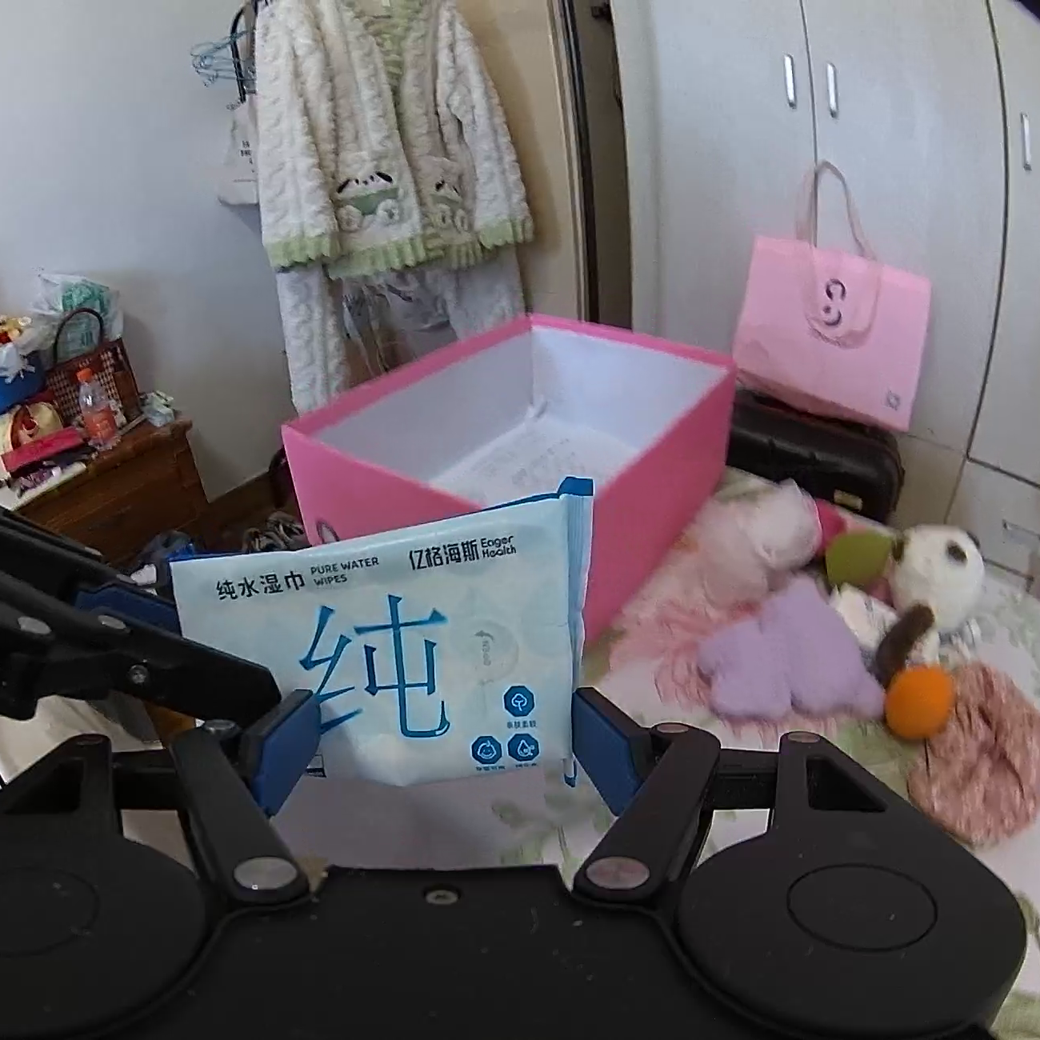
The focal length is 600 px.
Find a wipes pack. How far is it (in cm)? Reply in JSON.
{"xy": [407, 641], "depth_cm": 14.3}
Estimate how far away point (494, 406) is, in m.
0.522
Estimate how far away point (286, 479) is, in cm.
176.7
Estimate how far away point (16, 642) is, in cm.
8.9
